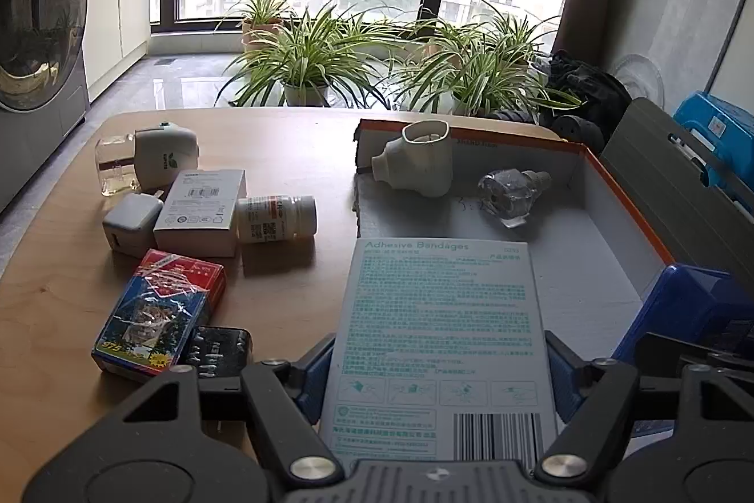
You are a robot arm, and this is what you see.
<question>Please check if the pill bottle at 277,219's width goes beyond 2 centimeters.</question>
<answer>yes</answer>
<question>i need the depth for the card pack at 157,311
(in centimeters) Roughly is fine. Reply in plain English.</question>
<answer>The distance from the camera to the card pack at 157,311 is 20 centimeters.</answer>
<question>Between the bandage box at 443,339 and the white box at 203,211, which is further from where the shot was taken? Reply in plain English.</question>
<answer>Depth comparison of the white box at 203,211 and the bandage box at 443,339: the farther is the white box.</answer>
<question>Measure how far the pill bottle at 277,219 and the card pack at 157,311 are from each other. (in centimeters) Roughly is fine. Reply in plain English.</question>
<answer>The 3D distance between the pill bottle at 277,219 and the card pack at 157,311 comes to 10 centimeters.</answer>
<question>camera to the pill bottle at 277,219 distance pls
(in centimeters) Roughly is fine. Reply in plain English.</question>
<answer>The pill bottle at 277,219 lies at roughly 27 centimeters from the camera.</answer>
